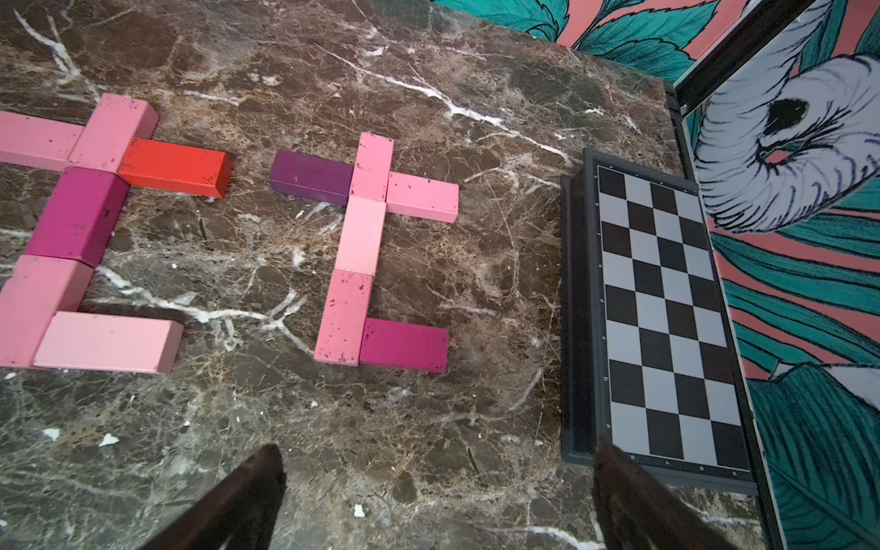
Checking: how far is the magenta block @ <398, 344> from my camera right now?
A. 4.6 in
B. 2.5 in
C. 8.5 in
C

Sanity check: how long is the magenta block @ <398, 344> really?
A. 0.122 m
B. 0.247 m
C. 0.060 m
C

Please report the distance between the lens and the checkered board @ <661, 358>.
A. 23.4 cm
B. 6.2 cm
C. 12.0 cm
A

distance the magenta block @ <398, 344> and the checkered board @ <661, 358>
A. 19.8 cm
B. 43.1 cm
A

